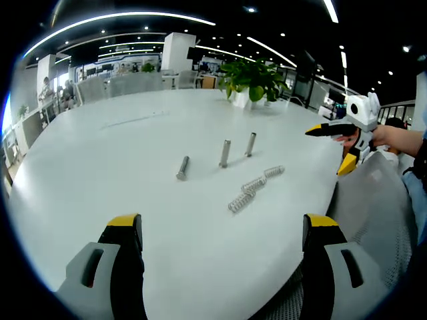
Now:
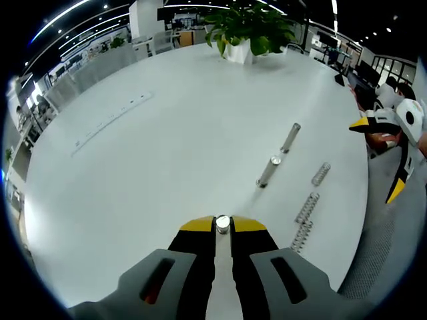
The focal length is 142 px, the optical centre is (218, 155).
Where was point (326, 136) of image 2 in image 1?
[292, 156]
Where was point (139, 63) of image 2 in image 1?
[162, 91]
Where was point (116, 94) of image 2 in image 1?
[142, 106]
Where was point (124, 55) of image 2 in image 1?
[151, 81]
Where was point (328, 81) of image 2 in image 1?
hidden
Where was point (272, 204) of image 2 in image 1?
[226, 177]
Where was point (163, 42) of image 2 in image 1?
[187, 81]
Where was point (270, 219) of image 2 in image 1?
[220, 184]
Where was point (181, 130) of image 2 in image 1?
[181, 133]
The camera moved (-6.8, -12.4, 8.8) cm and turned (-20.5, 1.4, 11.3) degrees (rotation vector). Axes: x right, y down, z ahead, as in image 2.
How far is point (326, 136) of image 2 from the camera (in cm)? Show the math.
Match in image 1: (292, 156)
Lens distortion: too large to triangulate
Depth by eye ≈ 26.3 cm
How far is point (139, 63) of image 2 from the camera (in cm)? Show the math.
Match in image 1: (162, 91)
Lens distortion: too large to triangulate
Depth by eye ≈ 63.4 cm
